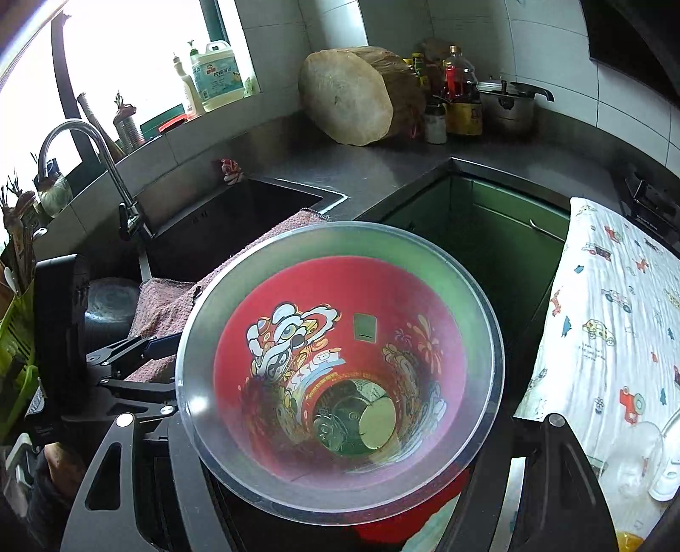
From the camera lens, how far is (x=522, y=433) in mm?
61

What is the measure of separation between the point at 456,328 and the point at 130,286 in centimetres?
63.4

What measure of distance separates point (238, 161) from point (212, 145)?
0.096 metres

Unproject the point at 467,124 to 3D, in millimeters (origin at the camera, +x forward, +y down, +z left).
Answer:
(555, -457, -355)

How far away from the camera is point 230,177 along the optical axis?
0.614 meters

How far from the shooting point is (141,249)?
506 mm

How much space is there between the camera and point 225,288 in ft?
0.288

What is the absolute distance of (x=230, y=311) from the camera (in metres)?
0.087

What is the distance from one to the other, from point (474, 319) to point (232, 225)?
699 mm

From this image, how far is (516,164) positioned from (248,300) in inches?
25.67

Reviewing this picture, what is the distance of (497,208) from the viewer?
1.660ft

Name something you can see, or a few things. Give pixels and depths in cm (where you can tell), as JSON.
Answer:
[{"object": "clear lid", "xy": [638, 463]}, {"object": "round wooden block", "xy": [347, 100], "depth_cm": 55.3}, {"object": "printed cloth", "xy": [616, 323]}]

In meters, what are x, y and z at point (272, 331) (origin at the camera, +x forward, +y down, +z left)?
(0.102, 0.017, 0.027)

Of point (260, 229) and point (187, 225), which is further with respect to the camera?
point (260, 229)

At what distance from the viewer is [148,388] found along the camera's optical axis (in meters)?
0.106

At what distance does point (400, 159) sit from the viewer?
1.755ft

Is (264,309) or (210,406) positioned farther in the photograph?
(264,309)

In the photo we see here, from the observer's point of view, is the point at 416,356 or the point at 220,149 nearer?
the point at 416,356
